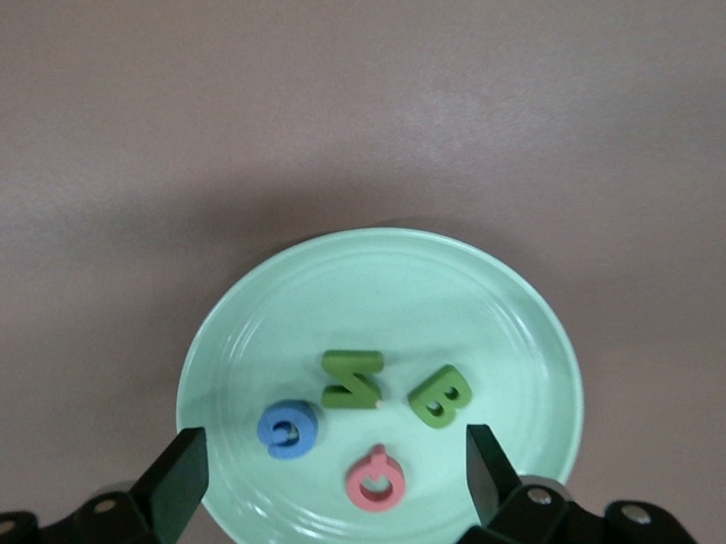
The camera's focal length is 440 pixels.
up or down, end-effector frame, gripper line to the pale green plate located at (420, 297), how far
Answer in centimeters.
up: 4.1
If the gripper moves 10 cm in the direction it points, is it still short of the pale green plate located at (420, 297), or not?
no
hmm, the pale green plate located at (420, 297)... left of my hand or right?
right
